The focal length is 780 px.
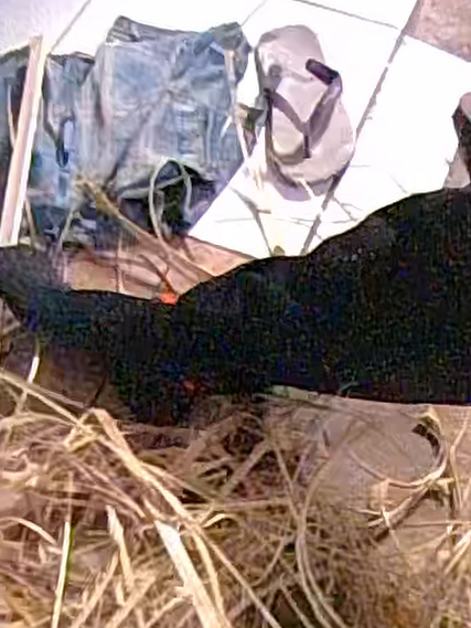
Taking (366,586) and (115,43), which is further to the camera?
(115,43)

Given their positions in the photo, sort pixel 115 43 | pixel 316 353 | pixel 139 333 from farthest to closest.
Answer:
pixel 115 43, pixel 139 333, pixel 316 353

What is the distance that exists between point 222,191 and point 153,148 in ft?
0.305

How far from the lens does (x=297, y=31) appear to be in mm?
996

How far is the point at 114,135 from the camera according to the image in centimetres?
90.7

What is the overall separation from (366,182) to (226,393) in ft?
1.044

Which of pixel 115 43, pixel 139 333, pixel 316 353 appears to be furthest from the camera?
pixel 115 43

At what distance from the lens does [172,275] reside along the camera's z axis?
0.838 m

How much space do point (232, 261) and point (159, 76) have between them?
259 mm

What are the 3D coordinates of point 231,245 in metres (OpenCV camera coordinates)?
(-0.002, -0.076, 0.870)

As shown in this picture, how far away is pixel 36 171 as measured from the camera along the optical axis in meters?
0.898

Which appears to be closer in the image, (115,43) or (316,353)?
(316,353)

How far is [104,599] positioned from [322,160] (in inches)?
20.30

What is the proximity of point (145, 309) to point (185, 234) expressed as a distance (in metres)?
0.157

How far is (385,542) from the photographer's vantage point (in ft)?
2.348

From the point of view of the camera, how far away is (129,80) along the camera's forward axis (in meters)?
0.942

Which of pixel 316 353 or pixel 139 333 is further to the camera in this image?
pixel 139 333

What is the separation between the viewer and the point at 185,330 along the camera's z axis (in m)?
0.732

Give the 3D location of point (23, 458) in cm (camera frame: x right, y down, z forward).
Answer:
(-18.0, 12.5, 71.1)

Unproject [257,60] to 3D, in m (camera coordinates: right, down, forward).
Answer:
(0.029, -0.311, 0.961)

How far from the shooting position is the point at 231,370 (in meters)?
0.732

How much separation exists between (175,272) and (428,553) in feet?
1.251

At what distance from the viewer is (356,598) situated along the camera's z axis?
2.226 ft
